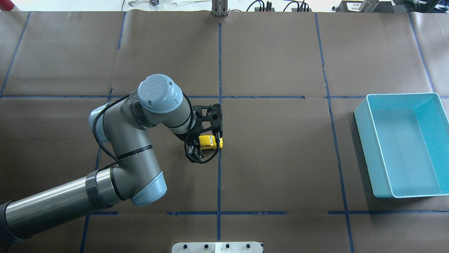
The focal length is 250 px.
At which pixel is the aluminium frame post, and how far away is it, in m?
(219, 8), 0.990 m
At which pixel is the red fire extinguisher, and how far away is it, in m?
(5, 5), 1.140 m
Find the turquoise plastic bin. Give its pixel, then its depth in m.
(404, 137), 0.839 m
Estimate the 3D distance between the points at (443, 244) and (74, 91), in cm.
130.9
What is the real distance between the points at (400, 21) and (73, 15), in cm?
136.9
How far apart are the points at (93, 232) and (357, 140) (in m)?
0.90
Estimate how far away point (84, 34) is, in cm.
98.9
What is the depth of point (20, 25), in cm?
100.5
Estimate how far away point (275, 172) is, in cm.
79.9
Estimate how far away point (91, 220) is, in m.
0.74
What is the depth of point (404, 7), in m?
1.14
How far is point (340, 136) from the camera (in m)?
0.85
